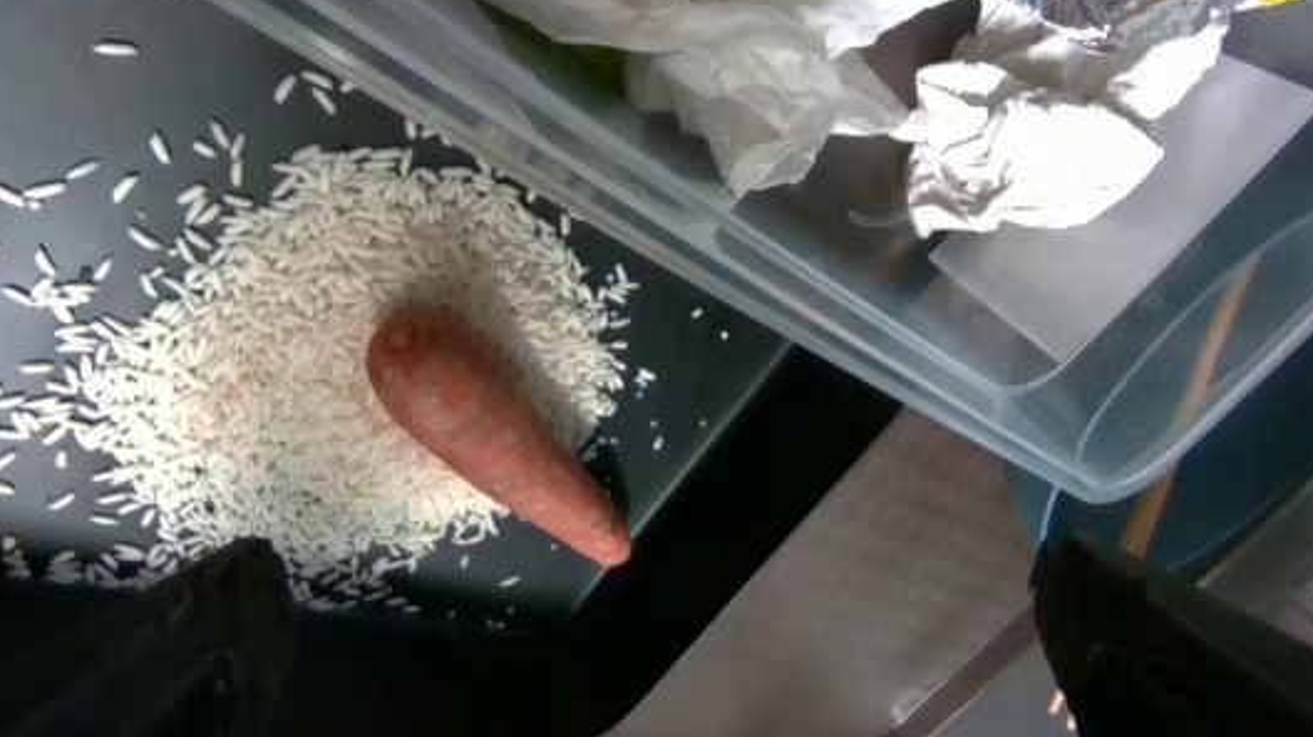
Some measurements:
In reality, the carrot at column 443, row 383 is 0.023m wide.
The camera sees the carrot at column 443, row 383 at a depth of 0.180m.
